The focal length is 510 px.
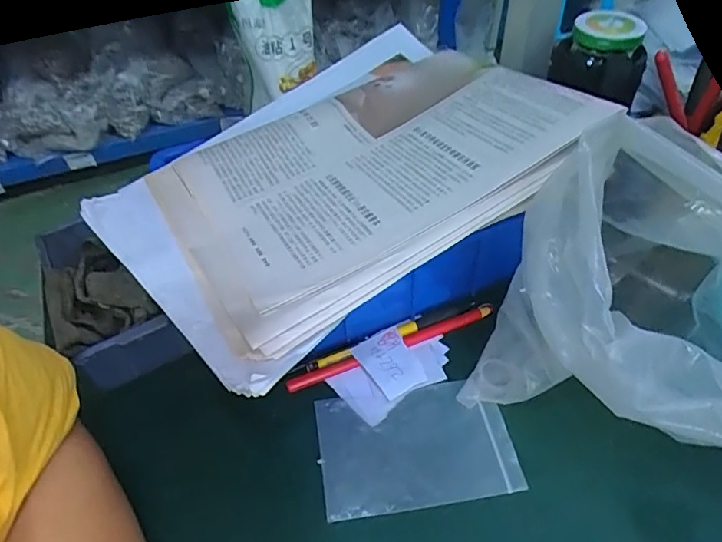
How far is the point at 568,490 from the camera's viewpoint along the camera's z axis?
1.037ft

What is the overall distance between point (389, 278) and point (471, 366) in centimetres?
12.0

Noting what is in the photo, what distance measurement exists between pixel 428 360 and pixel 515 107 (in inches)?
7.37

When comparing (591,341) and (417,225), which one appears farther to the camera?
(417,225)

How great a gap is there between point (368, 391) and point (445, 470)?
73 millimetres

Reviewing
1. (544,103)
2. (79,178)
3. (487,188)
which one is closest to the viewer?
(487,188)

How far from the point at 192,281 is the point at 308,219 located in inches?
3.34

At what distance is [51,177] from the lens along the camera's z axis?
2402 millimetres

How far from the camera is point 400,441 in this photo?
33.6 cm

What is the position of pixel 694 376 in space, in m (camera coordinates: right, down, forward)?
(0.157, 0.050, 0.239)

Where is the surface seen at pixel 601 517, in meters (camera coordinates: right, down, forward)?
(0.145, 0.148, 0.305)

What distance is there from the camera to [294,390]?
362mm

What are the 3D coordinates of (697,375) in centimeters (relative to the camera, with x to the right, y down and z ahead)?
(15.9, 4.9, 23.9)

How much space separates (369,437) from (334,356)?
0.064 m

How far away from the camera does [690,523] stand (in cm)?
30.2

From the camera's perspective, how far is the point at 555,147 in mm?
306

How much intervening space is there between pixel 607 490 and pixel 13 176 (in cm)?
286.9

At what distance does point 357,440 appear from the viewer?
334 millimetres

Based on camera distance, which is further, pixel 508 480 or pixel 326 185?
pixel 326 185

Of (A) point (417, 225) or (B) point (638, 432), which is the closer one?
(A) point (417, 225)

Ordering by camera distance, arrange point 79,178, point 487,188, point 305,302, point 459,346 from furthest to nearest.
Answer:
point 79,178, point 459,346, point 487,188, point 305,302

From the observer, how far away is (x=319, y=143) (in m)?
0.382

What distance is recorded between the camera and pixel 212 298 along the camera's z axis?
307 millimetres
